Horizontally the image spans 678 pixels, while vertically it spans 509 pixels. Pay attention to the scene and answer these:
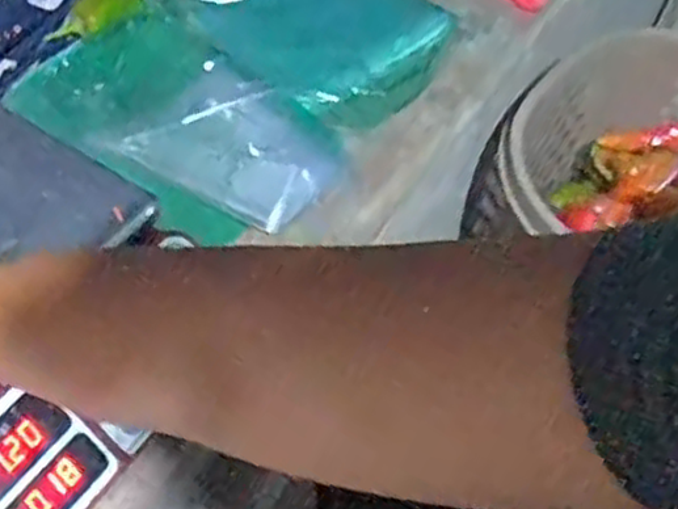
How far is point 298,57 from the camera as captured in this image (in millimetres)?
810

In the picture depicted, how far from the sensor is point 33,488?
1.691 ft

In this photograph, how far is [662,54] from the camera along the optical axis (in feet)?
2.976

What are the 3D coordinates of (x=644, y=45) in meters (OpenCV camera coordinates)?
(0.290, -0.201, 0.899)

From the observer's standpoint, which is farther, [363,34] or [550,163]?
[550,163]

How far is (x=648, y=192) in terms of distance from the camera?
94.5cm

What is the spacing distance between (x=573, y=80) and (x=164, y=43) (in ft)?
1.371

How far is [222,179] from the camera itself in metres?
0.705

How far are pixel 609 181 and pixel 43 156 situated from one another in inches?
22.27

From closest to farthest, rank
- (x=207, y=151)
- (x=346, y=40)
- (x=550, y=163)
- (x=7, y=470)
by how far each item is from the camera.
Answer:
(x=7, y=470) → (x=207, y=151) → (x=346, y=40) → (x=550, y=163)

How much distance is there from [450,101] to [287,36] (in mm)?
162

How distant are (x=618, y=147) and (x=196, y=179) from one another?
1.491 feet

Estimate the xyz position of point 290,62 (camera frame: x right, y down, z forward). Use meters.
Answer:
(-0.044, -0.173, 0.808)

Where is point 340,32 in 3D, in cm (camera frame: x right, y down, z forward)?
(0.0, -19.9, 80.6)

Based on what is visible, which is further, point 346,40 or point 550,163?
point 550,163

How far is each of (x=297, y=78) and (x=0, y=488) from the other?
1.448 ft

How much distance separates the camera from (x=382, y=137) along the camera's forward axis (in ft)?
2.472

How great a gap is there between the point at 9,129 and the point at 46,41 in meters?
0.156

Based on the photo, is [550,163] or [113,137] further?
[550,163]

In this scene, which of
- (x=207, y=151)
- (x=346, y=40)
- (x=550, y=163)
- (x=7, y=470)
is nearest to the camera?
(x=7, y=470)

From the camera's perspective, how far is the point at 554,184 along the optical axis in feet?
3.456

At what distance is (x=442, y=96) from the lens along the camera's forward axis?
2.593ft

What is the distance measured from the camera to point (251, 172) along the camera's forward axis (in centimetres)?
72.2
